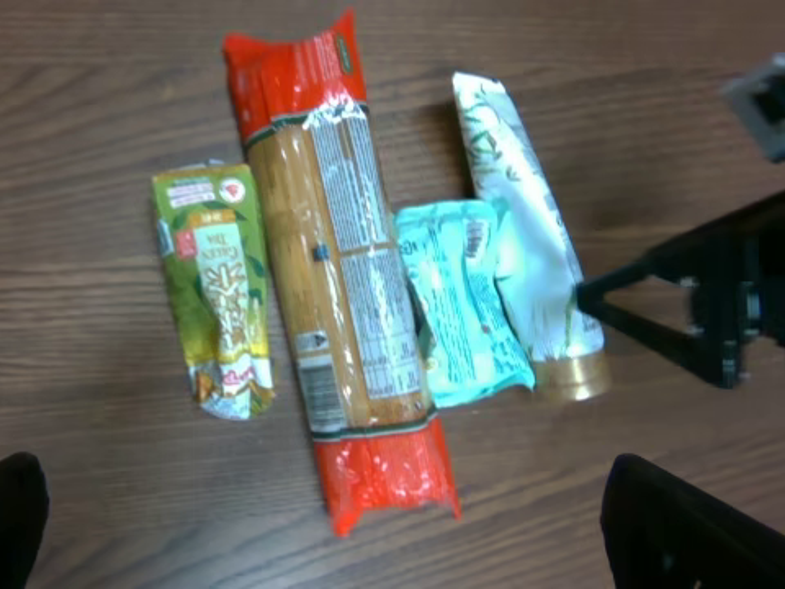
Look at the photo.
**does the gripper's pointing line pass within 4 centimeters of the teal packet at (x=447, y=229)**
No.

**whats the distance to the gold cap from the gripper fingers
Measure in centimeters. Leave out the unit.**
27.5

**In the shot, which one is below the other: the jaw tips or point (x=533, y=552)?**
Point (x=533, y=552).

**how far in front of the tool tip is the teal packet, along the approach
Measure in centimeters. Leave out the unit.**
24.2

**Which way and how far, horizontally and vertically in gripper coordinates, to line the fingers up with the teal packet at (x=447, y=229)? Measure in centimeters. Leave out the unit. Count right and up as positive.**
(8.1, -3.5)

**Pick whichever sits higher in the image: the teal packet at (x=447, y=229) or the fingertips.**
The teal packet at (x=447, y=229).

